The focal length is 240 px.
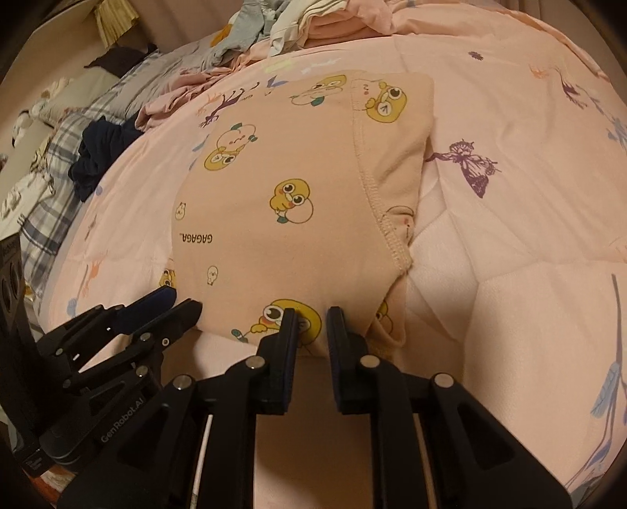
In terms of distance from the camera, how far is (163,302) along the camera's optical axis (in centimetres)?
14.9

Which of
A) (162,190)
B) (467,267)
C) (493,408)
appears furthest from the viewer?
(162,190)

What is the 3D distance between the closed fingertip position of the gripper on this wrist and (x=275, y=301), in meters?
0.026

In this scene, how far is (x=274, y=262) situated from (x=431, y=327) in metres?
0.086

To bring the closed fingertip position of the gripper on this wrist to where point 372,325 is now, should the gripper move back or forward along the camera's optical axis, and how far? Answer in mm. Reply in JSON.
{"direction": "back", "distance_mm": 24}

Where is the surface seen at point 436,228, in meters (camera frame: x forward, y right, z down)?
(0.118, 0.065, -0.015)

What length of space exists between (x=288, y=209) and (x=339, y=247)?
0.120 feet

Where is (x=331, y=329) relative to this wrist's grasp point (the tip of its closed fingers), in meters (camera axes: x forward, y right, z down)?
(-0.031, 0.006, -0.006)

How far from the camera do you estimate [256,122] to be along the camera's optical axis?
0.168 m

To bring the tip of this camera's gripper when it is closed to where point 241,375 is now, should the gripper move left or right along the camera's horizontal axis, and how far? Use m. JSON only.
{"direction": "left", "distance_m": 0.025}

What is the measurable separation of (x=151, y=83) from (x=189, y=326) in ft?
3.226

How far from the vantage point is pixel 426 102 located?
0.124 meters

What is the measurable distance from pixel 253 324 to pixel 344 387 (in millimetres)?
70

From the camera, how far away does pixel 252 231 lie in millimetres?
134

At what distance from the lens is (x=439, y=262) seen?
10.9 cm

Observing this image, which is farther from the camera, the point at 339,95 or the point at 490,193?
the point at 339,95

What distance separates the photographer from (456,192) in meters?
0.124

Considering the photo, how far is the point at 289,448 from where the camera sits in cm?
9.1

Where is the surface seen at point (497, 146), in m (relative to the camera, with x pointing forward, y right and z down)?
(0.132, 0.141, -0.086)

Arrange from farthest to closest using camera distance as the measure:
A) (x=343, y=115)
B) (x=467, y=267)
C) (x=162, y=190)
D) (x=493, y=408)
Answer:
1. (x=162, y=190)
2. (x=343, y=115)
3. (x=467, y=267)
4. (x=493, y=408)

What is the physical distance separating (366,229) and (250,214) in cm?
6.8

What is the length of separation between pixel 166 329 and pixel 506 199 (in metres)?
0.221

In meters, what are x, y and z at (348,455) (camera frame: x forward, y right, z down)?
(0.083, 0.016, 0.093)

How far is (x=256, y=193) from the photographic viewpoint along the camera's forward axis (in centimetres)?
14.0

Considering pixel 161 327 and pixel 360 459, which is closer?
pixel 360 459

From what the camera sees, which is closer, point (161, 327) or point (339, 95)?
point (161, 327)

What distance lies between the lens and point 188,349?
0.429 ft
